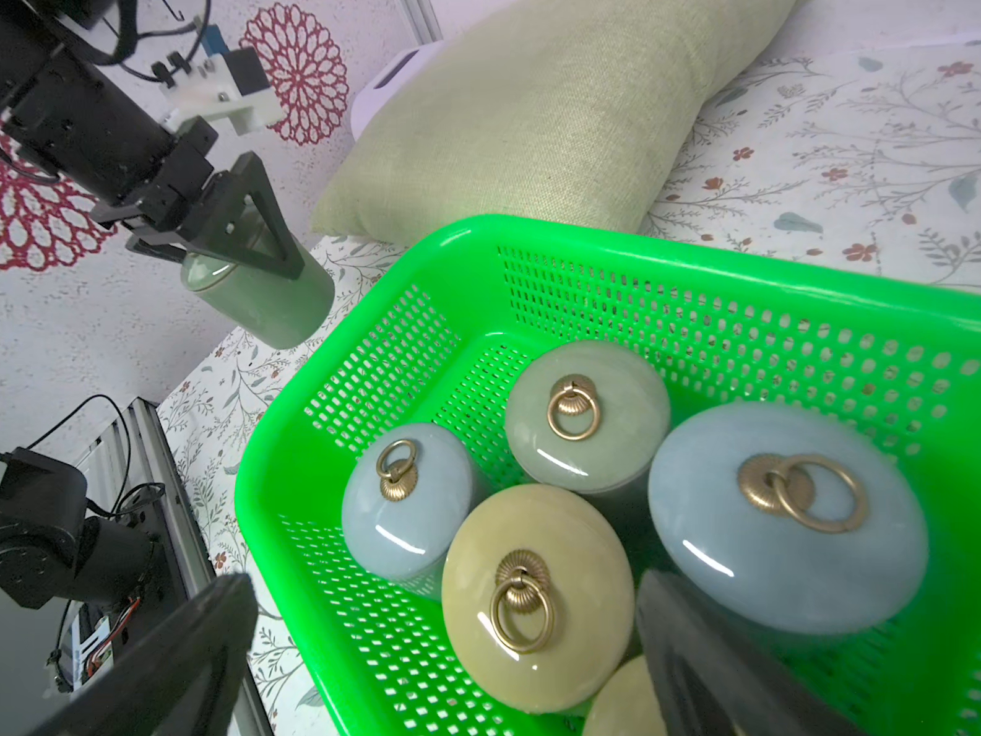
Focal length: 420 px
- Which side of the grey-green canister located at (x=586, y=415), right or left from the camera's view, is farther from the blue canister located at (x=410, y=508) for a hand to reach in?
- Right.
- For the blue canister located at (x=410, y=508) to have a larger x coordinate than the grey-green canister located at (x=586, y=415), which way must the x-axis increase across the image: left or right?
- Left.
